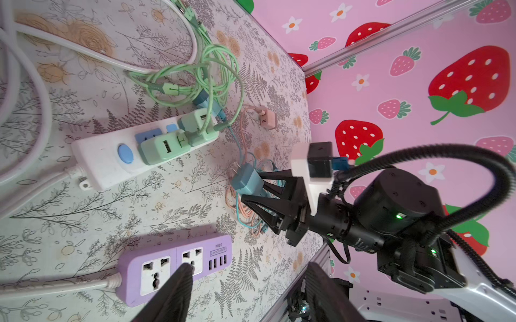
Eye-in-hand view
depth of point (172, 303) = 7 cm
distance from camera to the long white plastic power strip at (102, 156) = 18 cm
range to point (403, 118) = 63 cm
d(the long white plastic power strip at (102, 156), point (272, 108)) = 43 cm
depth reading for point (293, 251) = 53 cm
